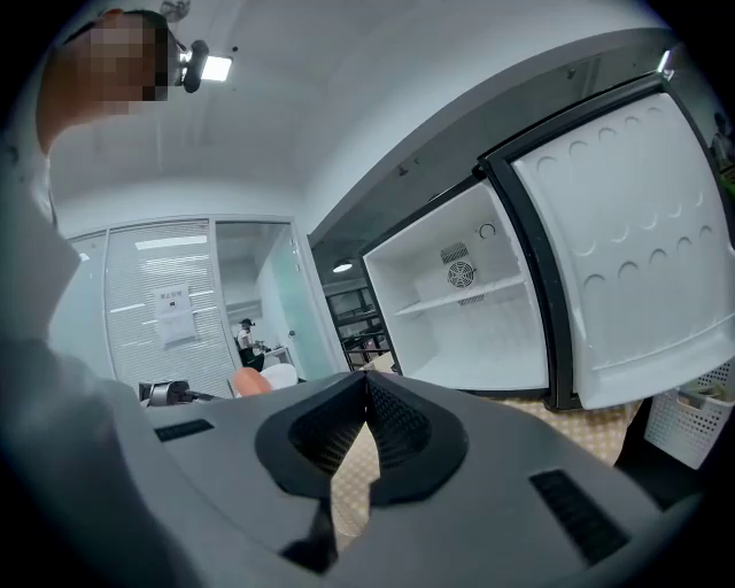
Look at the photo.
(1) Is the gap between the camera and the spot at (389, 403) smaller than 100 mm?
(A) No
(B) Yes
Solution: (B)
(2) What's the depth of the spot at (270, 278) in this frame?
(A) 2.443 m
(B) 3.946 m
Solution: (A)
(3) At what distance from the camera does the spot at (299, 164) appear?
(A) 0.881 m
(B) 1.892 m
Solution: (B)
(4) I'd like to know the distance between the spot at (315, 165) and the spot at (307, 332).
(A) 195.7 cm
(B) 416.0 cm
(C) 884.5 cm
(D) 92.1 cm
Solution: (A)
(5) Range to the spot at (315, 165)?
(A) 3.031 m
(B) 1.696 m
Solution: (B)
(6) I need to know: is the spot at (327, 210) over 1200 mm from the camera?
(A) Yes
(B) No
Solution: (A)
